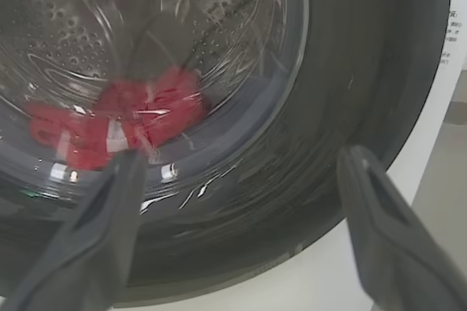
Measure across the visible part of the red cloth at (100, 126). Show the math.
Actual size ≈ 15.4 cm
Edges: (40, 142), (203, 99)
Size in pixels = √((203 - 40)² + (142 - 99)²) = 169 px
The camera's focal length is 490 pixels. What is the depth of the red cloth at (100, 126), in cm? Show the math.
Depth = focal length · actual size / size in pixels = 490 · 15.4 / 169 = 44.7 cm
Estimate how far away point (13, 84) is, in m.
0.435
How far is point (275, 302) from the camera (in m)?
0.521
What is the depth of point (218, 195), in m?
0.419
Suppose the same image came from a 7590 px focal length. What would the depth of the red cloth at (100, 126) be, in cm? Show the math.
Depth = focal length · actual size / size in pixels = 7590 · 15.4 / 169 = 691.6 cm
